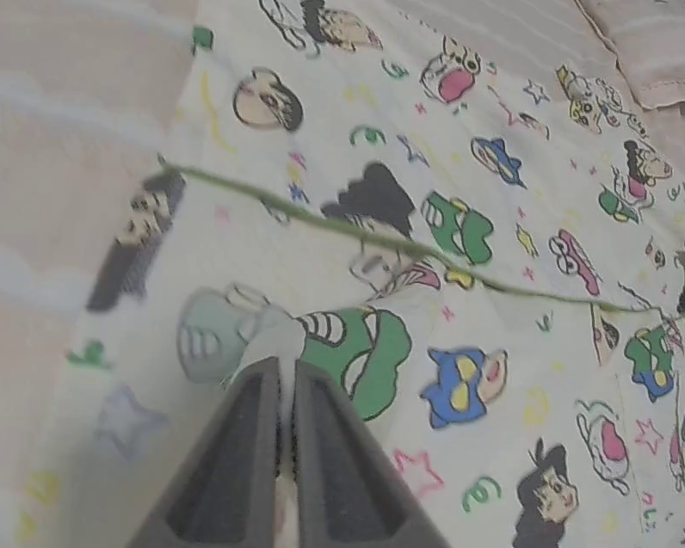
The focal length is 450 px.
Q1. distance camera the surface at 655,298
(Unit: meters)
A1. 0.315 meters

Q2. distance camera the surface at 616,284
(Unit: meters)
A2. 0.297 meters

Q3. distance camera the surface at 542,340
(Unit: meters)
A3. 0.239 meters

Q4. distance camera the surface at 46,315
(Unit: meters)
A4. 0.132 meters

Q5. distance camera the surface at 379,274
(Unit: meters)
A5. 0.204 meters

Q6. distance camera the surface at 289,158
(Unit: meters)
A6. 0.197 meters

